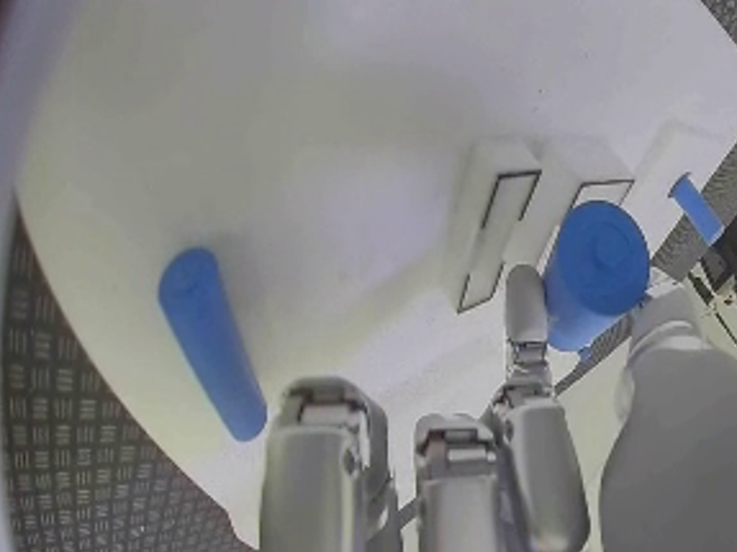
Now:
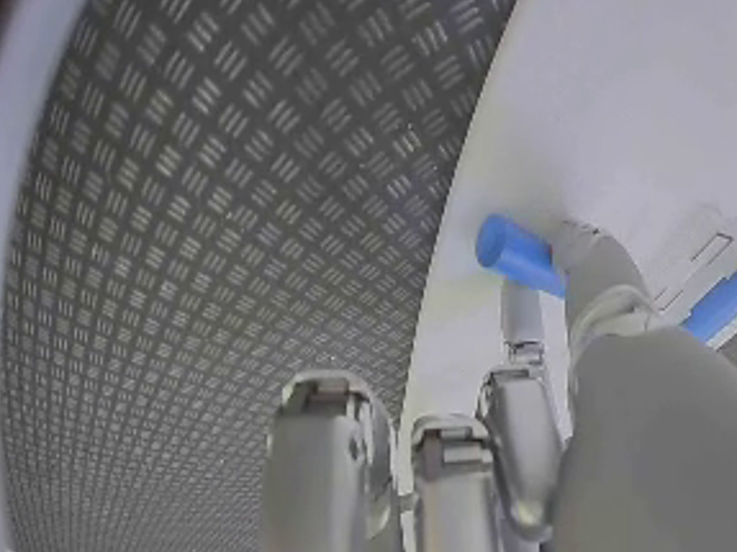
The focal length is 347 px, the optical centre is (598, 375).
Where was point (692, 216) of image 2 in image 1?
[465, 167]
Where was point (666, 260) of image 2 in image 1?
[457, 240]
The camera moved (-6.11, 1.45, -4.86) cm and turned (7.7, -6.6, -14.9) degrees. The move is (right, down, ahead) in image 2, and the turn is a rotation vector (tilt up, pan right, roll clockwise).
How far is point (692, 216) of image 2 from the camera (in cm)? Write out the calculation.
Same point in image 1: (465, 167)
Lens distortion: too large to triangulate
Depth ≈ 15.5 cm
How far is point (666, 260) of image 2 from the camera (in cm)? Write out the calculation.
Same point in image 1: (457, 240)
Lens distortion: too large to triangulate
Depth ≈ 17.0 cm
